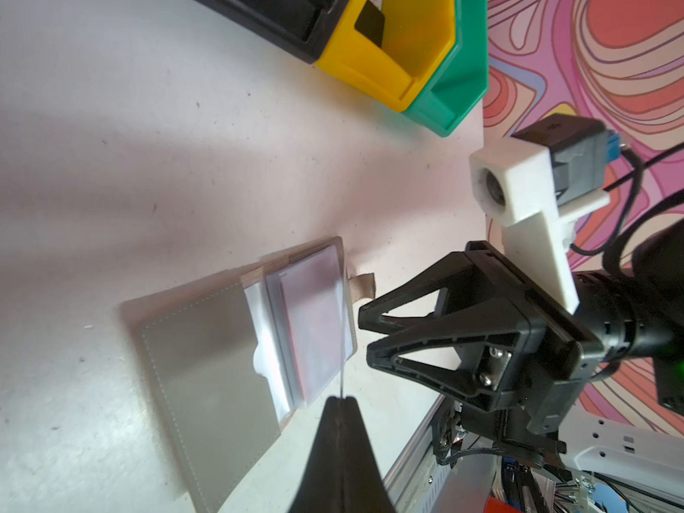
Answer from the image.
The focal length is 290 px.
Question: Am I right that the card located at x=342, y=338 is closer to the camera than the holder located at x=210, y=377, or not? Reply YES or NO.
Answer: NO

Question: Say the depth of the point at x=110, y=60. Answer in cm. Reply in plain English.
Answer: It's about 12.3 cm away.

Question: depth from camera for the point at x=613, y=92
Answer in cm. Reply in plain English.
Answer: 53.9 cm.

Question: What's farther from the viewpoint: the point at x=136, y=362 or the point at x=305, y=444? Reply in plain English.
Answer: Looks like the point at x=305, y=444.

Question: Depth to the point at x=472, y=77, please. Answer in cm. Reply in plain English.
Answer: I'd say 33.6 cm.

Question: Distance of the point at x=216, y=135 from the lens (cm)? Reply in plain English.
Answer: I'd say 16.1 cm.

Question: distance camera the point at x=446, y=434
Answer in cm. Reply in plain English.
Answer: Looks like 43.9 cm.

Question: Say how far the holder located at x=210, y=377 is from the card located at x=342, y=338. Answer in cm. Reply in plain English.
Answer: Just about 11.3 cm.

